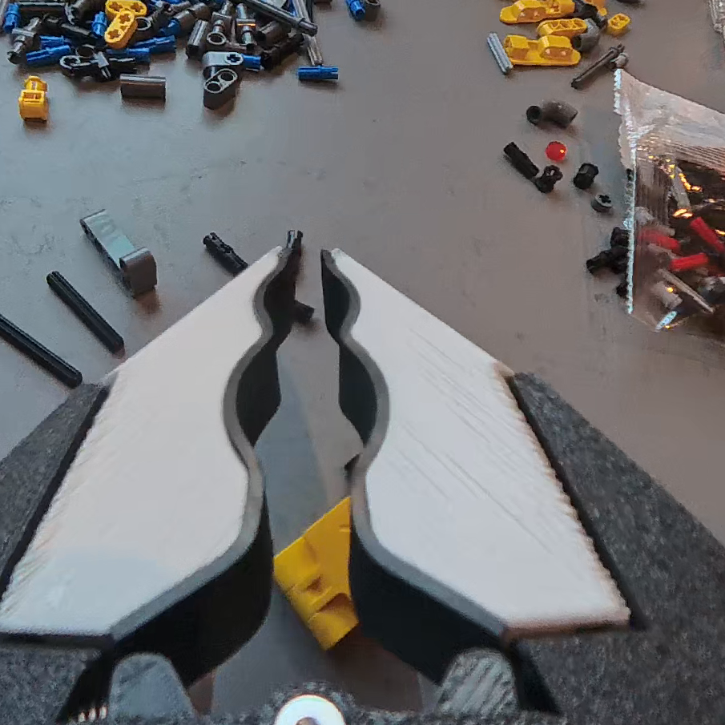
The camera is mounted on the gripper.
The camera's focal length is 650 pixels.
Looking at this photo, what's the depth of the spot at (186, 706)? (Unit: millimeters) 59 millimeters
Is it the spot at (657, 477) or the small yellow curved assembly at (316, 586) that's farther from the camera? the spot at (657, 477)
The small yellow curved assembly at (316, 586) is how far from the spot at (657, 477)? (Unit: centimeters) 11.2 centimeters
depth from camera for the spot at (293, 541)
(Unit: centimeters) 16.8 centimeters
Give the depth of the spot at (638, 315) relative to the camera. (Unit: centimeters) 23.1 centimeters
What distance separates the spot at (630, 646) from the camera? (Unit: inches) 2.6 inches
